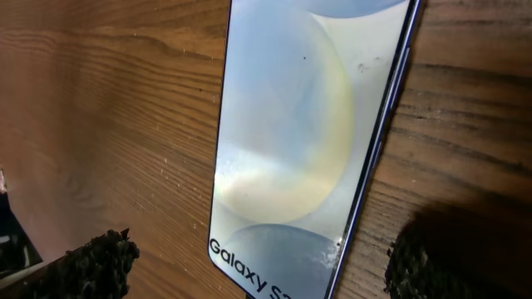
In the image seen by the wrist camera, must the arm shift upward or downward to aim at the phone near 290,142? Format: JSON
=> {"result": "up"}
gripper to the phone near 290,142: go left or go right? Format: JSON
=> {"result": "right"}
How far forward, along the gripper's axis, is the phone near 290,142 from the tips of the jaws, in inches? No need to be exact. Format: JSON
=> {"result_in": 1}
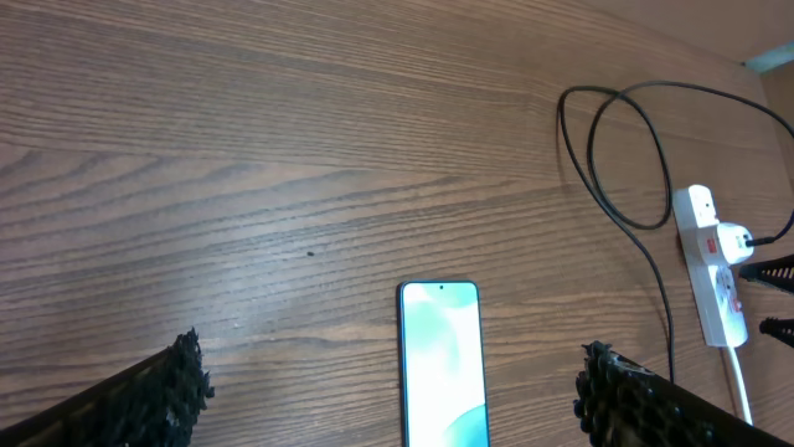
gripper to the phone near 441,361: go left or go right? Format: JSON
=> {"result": "right"}
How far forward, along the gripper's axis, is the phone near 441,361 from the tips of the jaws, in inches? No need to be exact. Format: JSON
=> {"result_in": 7}
